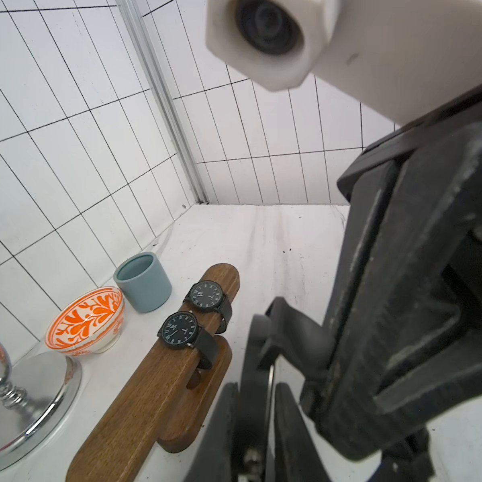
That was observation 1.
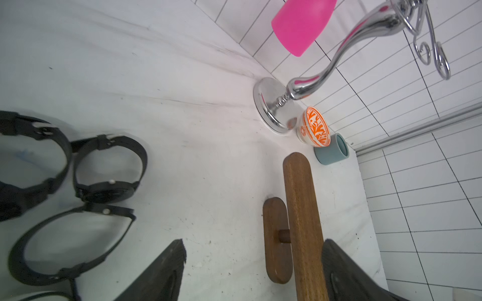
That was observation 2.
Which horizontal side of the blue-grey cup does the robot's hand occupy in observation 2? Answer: left
